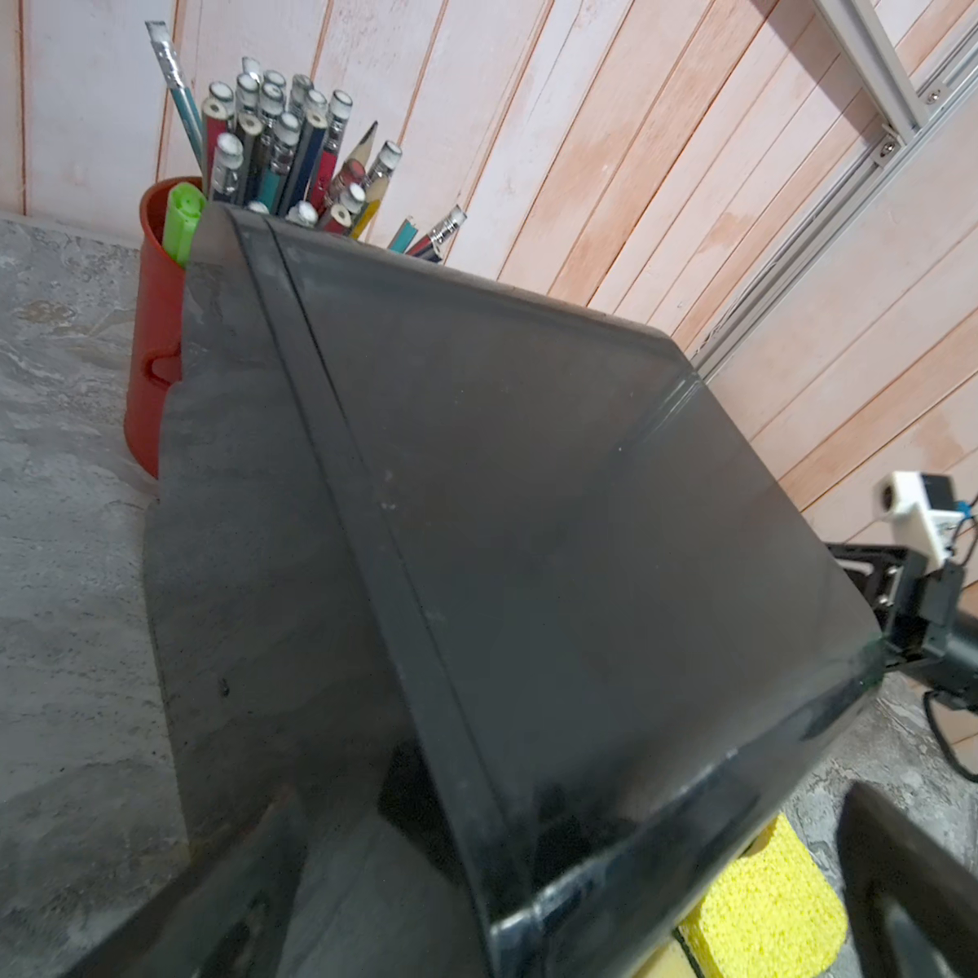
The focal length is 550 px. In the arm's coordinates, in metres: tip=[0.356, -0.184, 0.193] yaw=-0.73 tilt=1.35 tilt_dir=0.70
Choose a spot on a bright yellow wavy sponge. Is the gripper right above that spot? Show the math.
Bright yellow wavy sponge: pixel (769, 922)
Where the gripper would land: (568, 810)
Error right in the picture ≈ 0.229 m
Error up in the picture ≈ 0.043 m, ignoring height (the point only appears below the landing spot because of the viewpoint)
Picture right, in the arm's axes = (cos(yaw), sin(yaw)) = (cos(-0.73), sin(-0.73)) = (0.745, -0.667)
Picture up, in the arm's axes = (-sin(yaw), cos(yaw)) = (0.667, 0.745)
Move = error right × picture right + error up × picture up = 0.229 × (0.745, -0.667) + 0.043 × (0.667, 0.745) = (0.199, -0.121) m
Goal = tip + move = (0.356, -0.184) + (0.199, -0.121) = (0.555, -0.305) m
Length of the move = √(0.199² + (-0.121)²) = 0.233 m
Lined up (within 0.02 m)? 0.233 ≥ 0.02, so no
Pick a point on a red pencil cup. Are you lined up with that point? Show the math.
Red pencil cup: pixel (160, 279)
Where the gripper would land: (568, 810)
Error right in the picture ≈ -0.144 m
Error up in the picture ≈ 0.172 m
Picture right, in the arm's axes = (cos(yaw), sin(yaw)) = (cos(-0.73), sin(-0.73)) = (0.745, -0.667)
Picture up, in the arm's axes = (-sin(yaw), cos(yaw)) = (0.667, 0.745)
Move = error right × picture right + error up × picture up = -0.144 × (0.745, -0.667) + 0.172 × (0.667, 0.745) = (0.007, 0.224) m
Goal = tip + move = (0.356, -0.184) + (0.007, 0.224) = (0.363, 0.040) m
Length of the move = √(0.007² + 0.224²) = 0.224 m
Lined up (within 0.02 m)? 0.224 ≥ 0.02, so no
